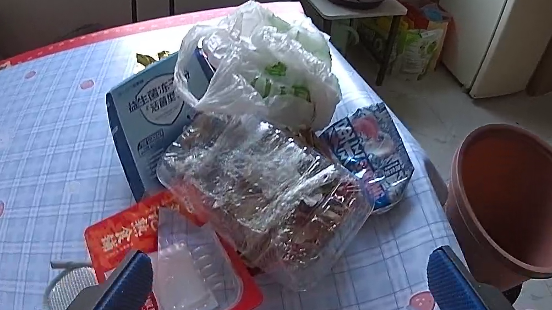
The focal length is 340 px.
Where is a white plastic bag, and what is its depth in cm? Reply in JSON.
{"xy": [272, 66], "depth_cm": 33.2}
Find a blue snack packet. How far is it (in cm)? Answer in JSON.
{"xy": [364, 140], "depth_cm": 35.8}
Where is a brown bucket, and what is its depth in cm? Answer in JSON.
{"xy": [516, 210], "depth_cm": 53.2}
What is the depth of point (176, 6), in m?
1.352
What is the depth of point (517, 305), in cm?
91.2
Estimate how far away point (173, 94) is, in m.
0.353
